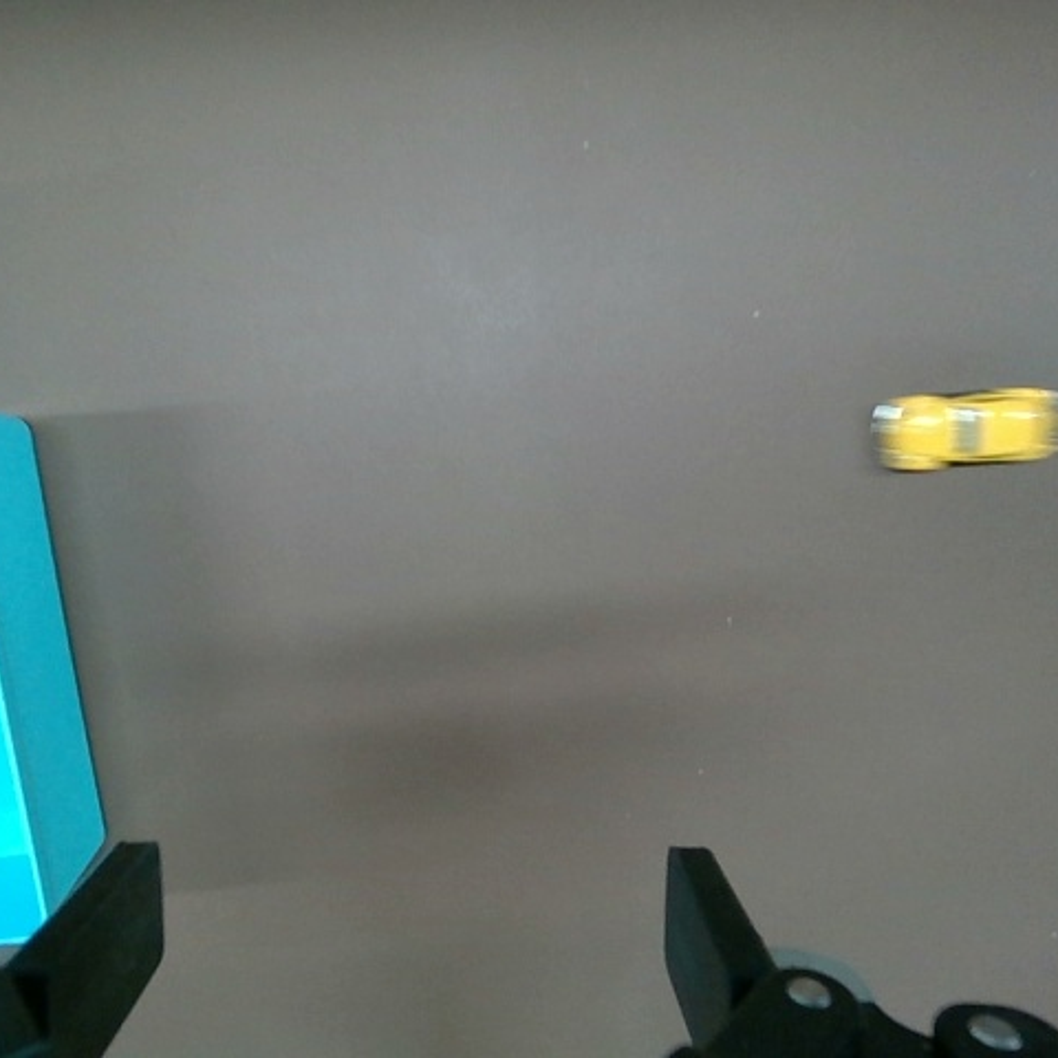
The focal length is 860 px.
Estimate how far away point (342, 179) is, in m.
0.533
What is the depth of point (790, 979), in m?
0.107
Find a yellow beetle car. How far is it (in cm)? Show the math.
Pixel: (929, 430)
Endpoints: (969, 393), (974, 461)
Size in pixels = sqrt((974 - 969)^2 + (461 - 393)^2) = 68 px
Actual size ≈ 4.4 cm
Distance = focal length * actual size / size in pixels = 860 * 4.4 / 68 = 55.6 cm
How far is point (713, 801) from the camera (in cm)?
58.6
